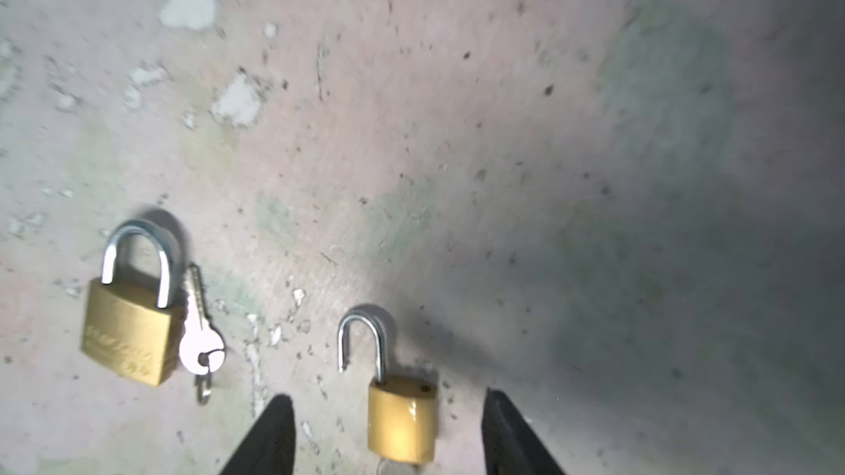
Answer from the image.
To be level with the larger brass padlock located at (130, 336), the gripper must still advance 4 centimetres.
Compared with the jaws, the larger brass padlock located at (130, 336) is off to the left.
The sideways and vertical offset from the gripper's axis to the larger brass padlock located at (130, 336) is 9 centimetres left and 2 centimetres down.
